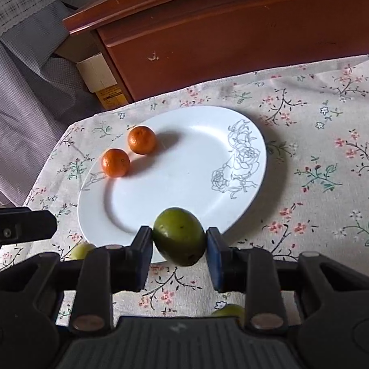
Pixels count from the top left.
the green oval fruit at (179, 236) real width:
29 mm.
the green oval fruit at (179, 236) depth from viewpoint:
135 mm.
